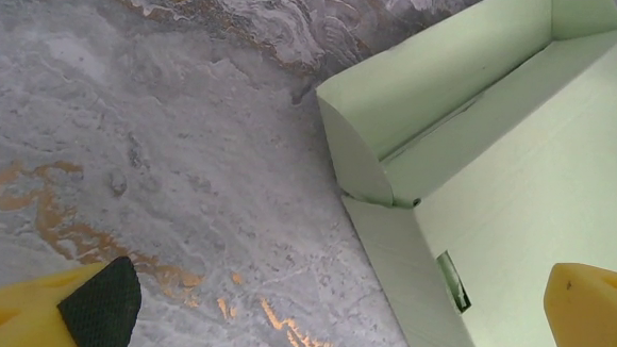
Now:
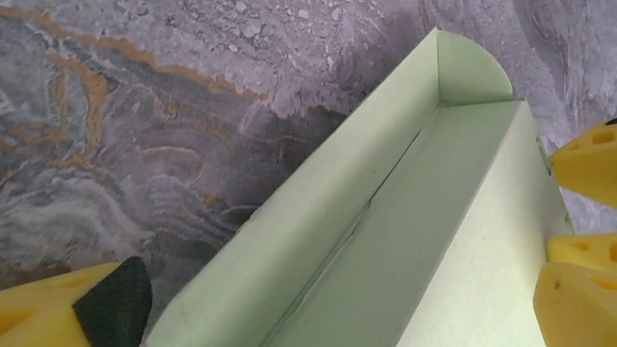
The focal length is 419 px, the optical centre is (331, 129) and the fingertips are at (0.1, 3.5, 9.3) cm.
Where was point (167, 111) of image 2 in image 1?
out of view
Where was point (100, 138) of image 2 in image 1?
out of view
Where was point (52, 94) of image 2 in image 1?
out of view
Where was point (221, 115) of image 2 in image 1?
out of view
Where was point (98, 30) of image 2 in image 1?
out of view
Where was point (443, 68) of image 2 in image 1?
[556, 8]
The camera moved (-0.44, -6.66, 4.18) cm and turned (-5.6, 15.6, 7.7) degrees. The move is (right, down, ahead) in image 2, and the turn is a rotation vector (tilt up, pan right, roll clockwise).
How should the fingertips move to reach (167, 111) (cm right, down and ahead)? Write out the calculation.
Same point in image 1: out of view, so can't triangulate
Estimated depth ~ 10.9 cm
Right of the camera = (x - centre x) * depth / focal length = (167 - 331) * 10.9 / 419 = -4.3 cm
Down from the camera = (y - centre y) * depth / focal length = (111 - 129) * 10.9 / 419 = -0.5 cm
From the fingertips = (right, down, depth) - fingertips = (-4.3, -0.5, 10.9) - (0.1, 3.5, 9.3) = (-4.4, -4.0, 1.6) cm
Would the fingertips close on that exact spot? no
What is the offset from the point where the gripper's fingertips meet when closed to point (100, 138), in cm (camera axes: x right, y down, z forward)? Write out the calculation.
Same point in image 1: out of view, so can't triangulate
Estimated depth ~ 9.8 cm
Right of the camera = (x - centre x) * depth / focal length = (100 - 331) * 9.8 / 419 = -5.4 cm
Down from the camera = (y - centre y) * depth / focal length = (138 - 129) * 9.8 / 419 = 0.2 cm
From the fingertips = (right, down, depth) - fingertips = (-5.4, 0.2, 9.8) - (0.1, 3.5, 9.3) = (-5.5, -3.3, 0.5) cm
Would the fingertips close on that exact spot? no
